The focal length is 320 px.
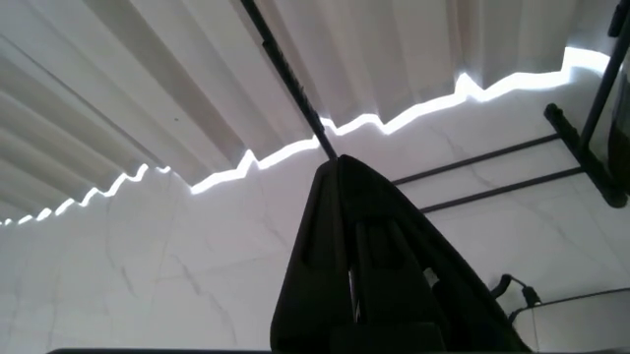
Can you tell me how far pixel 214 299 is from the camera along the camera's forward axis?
1.24 m

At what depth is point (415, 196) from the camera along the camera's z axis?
1158mm

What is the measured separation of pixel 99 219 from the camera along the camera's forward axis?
175.4 cm

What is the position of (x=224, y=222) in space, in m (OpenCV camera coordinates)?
(-0.389, 0.201, 1.424)

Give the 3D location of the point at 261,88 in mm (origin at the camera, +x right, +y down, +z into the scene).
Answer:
(-195, -337, 1218)

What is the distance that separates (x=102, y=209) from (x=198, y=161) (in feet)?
2.55

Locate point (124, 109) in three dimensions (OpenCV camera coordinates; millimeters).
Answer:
(-712, -258, 1206)

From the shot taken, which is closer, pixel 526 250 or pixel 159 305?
pixel 526 250

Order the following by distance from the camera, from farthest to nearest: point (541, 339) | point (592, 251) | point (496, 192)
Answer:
point (496, 192), point (592, 251), point (541, 339)

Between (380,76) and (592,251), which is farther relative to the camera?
(380,76)

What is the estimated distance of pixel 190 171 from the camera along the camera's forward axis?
149.0cm

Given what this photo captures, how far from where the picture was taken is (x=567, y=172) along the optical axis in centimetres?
100.6

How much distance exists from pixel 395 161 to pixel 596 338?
31.02 inches

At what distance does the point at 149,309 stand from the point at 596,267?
5.046 ft

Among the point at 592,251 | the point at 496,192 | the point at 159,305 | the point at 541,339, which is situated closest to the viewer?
the point at 541,339

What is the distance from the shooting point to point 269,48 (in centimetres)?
64.2

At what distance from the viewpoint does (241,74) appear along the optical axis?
116.3cm

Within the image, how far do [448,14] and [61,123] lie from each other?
5.659 feet

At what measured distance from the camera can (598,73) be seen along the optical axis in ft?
3.69

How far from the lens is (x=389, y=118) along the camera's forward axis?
1318 millimetres

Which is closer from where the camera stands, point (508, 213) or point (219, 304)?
point (508, 213)

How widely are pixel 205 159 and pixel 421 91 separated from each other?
0.96 metres

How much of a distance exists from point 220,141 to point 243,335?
0.78 metres
